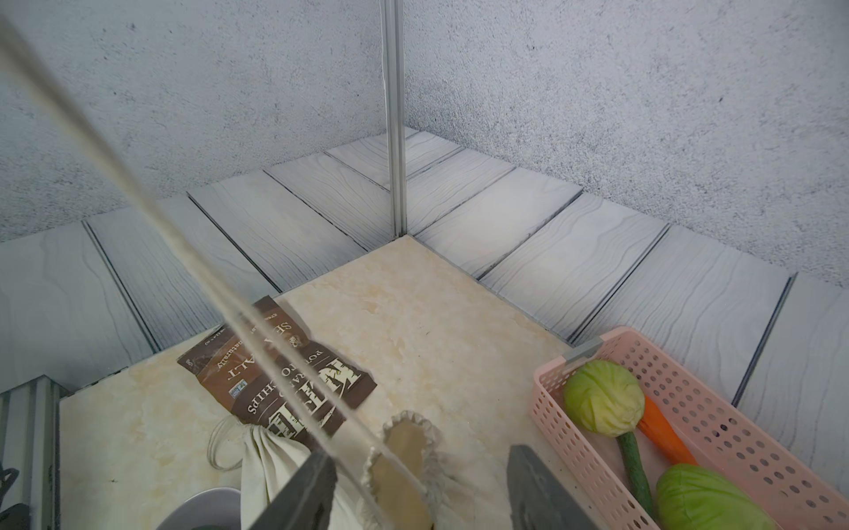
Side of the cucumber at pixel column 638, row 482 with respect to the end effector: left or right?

Right.

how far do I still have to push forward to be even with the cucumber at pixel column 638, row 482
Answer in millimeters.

Approx. 162 mm.

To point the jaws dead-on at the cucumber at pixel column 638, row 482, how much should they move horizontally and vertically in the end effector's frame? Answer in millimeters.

265 mm to the right and 278 mm down.

